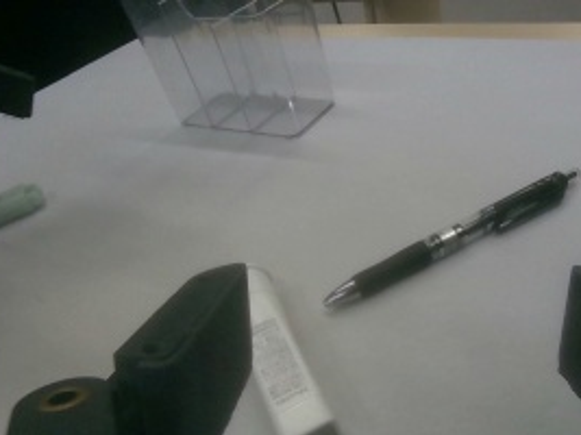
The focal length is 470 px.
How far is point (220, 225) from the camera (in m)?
0.28
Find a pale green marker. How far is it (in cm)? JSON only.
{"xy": [18, 201], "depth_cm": 33.1}
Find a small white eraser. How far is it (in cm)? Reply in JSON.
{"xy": [301, 414], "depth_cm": 15.9}
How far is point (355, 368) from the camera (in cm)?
19.4
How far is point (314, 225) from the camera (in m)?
0.27
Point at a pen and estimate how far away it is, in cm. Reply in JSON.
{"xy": [540, 194], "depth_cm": 24.0}
